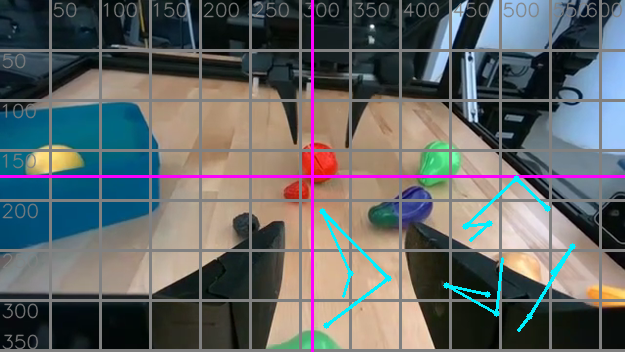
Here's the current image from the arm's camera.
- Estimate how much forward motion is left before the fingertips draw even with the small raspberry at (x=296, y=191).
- About 21.3 centimetres along the axis.
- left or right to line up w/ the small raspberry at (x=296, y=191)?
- Pretty sure it's left.
